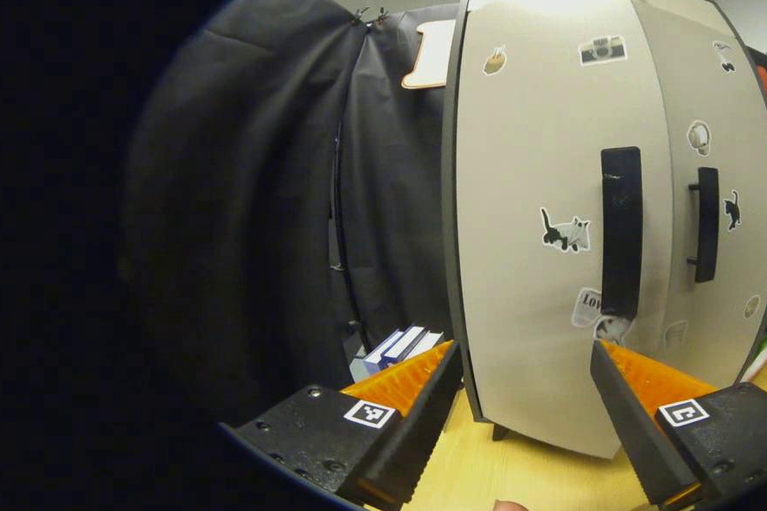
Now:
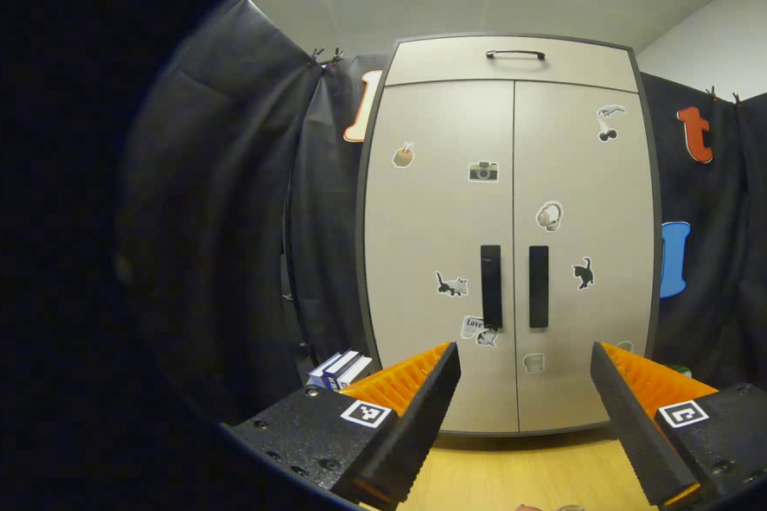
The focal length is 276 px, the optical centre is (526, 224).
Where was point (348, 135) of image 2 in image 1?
[407, 82]
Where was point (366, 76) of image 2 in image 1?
[420, 27]
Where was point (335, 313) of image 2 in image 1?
[393, 283]
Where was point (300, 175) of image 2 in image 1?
[350, 129]
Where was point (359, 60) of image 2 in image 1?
[409, 15]
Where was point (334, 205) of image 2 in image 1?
[393, 159]
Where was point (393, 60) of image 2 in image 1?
out of view
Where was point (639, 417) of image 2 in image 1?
on the gripper
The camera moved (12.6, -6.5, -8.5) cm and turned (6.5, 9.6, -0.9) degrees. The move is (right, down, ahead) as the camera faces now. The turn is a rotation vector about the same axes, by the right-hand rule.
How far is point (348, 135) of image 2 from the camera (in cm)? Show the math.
Match in image 1: (407, 82)
Lens distortion: too large to triangulate
Depth by eye ≈ 68.4 cm
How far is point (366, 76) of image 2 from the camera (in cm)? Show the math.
Match in image 1: (420, 27)
Lens distortion: too large to triangulate
Depth by eye ≈ 69.1 cm
